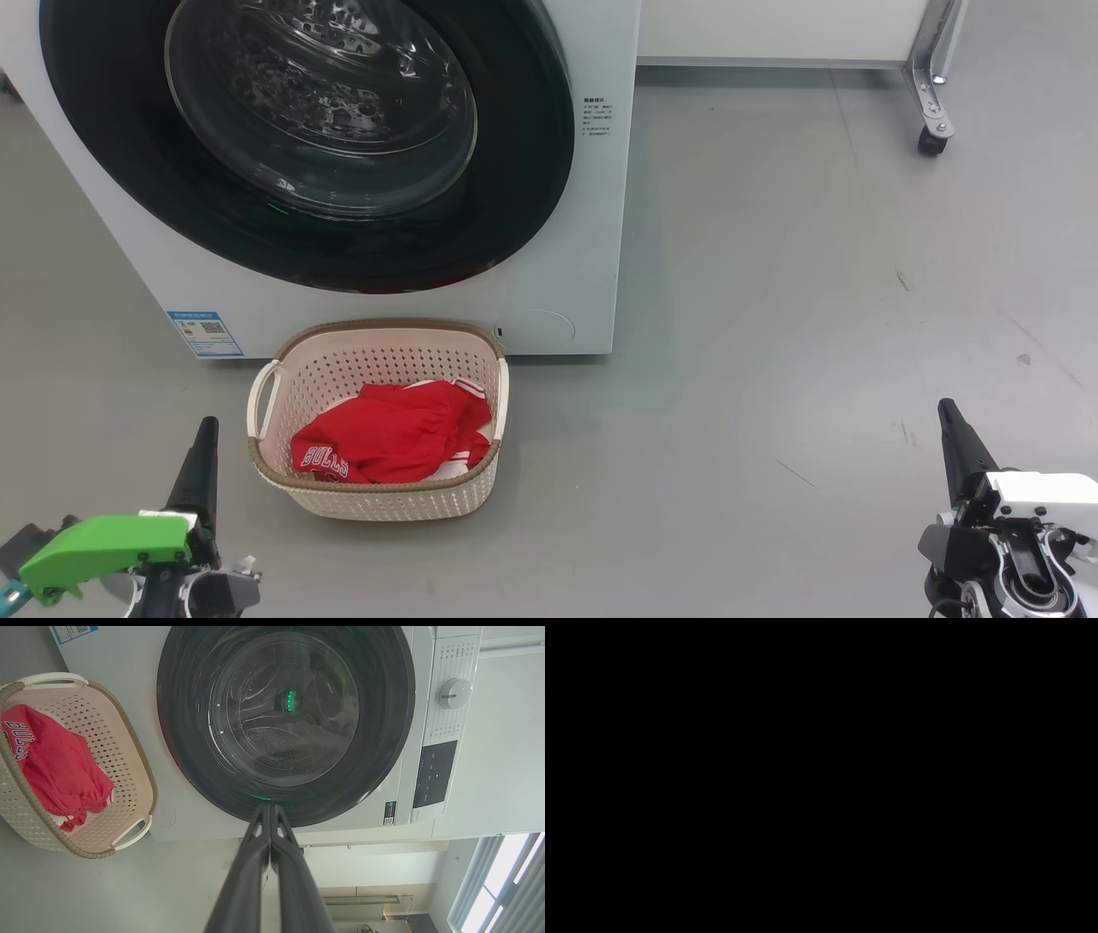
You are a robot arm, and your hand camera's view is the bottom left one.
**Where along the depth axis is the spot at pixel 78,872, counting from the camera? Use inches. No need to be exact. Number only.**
16

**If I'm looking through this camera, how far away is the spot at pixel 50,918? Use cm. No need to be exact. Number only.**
35

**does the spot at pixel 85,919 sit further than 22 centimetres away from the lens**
Yep

